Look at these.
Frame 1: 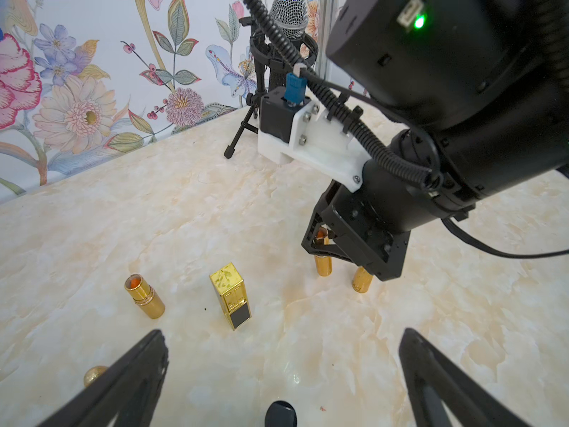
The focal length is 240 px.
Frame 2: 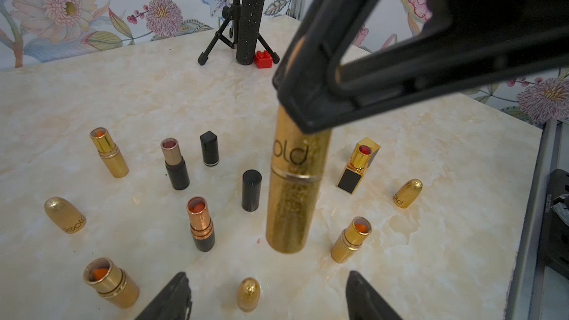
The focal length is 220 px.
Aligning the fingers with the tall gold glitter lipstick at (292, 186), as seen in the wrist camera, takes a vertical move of 2 inches up.
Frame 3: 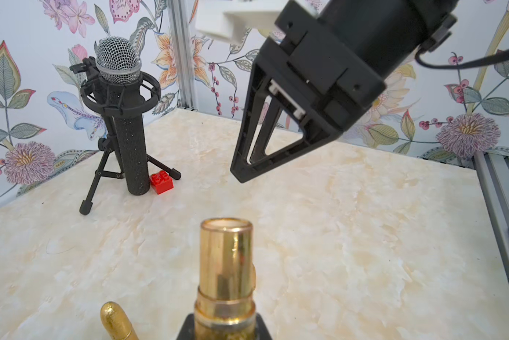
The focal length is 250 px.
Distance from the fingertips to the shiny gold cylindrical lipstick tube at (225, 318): 1 inch.
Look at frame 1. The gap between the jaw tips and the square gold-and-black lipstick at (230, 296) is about 5 inches.
